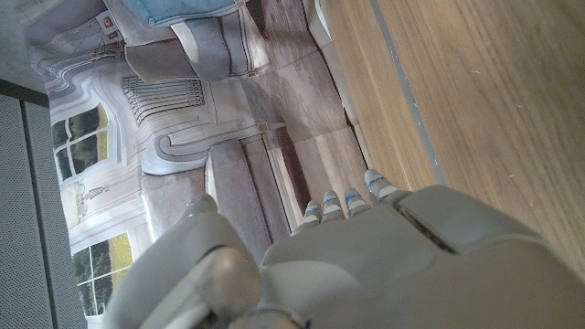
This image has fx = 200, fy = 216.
The depth of the spot at [416, 105] is 26 cm.
The depth of the spot at [46, 52] is 61 cm.
The depth of the spot at [526, 55] is 13 cm.
